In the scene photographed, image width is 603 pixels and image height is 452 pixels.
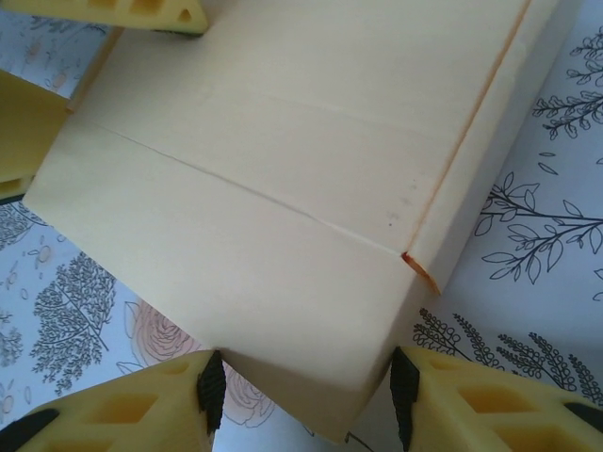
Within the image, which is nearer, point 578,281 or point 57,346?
point 578,281

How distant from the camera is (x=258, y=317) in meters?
0.089

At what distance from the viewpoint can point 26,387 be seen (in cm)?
16.8

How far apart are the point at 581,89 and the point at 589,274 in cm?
5.5

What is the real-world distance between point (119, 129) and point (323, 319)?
0.100 metres

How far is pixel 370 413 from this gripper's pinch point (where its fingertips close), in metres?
0.029

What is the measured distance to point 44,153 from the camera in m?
0.147

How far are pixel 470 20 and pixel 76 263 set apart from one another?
0.620 ft

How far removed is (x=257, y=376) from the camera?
0.286 ft

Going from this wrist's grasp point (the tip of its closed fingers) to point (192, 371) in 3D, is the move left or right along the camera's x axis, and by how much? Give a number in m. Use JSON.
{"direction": "left", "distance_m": 0.025}

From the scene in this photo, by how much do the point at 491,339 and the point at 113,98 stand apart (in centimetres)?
14.9

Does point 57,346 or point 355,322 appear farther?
point 57,346

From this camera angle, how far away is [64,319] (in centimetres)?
17.1

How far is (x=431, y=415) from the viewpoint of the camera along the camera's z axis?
2.69 inches

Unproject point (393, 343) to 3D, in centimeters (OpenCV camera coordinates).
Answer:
(2.0, 2.7, 8.4)

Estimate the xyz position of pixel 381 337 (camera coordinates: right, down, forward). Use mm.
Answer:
(16, 24, 78)

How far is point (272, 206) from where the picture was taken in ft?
0.308

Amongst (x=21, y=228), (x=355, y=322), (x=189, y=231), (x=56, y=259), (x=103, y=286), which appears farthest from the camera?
(x=21, y=228)

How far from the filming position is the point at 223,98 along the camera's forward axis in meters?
0.110

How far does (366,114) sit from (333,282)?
4.1 centimetres

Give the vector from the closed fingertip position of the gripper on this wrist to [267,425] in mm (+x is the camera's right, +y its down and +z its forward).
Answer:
(-13, 28, 23)

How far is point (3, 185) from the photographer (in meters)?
0.142

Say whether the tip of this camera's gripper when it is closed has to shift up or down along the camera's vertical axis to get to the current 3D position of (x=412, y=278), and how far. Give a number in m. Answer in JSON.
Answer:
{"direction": "up", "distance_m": 0.024}

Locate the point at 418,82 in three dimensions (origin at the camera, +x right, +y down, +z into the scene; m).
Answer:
(0.027, -0.034, 0.086)

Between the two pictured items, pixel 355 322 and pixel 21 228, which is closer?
pixel 355 322

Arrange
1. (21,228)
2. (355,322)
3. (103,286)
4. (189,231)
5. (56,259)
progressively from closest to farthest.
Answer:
1. (355,322)
2. (189,231)
3. (103,286)
4. (56,259)
5. (21,228)

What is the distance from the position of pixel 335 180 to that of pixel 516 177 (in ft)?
0.190
